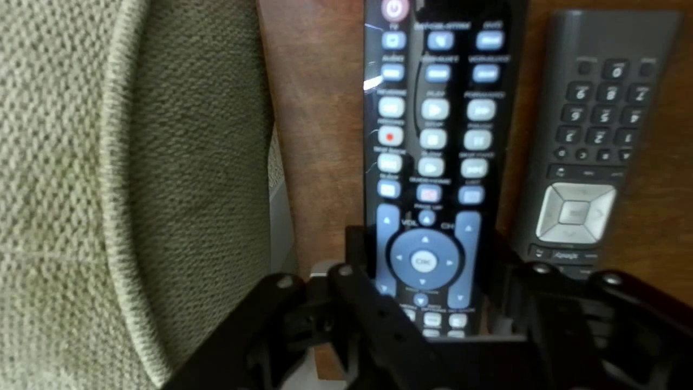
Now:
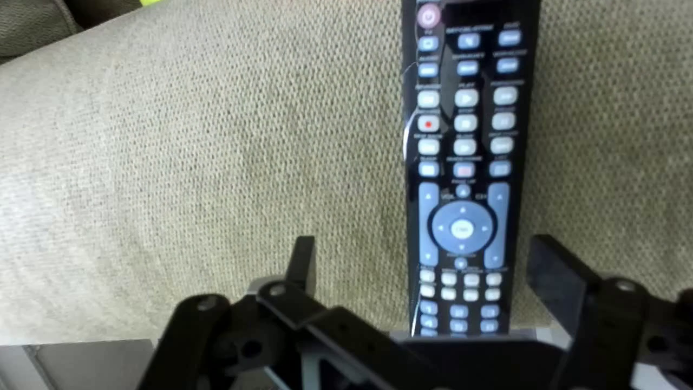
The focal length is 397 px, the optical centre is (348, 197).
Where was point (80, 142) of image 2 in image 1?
out of view
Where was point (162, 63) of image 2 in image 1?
out of view
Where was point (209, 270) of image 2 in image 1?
out of view
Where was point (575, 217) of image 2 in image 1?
out of view
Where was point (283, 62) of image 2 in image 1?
out of view
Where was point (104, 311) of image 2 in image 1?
out of view
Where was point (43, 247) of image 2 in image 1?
out of view
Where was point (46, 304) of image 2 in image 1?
out of view
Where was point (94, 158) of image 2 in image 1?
out of view
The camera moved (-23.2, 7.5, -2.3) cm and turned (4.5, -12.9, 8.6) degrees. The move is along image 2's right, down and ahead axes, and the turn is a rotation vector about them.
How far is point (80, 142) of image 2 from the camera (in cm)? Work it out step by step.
Same point in image 1: out of view, so can't triangulate
Estimated depth ≈ 25.7 cm
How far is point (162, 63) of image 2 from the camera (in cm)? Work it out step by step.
Same point in image 1: out of view, so can't triangulate
Estimated depth ≈ 24.5 cm
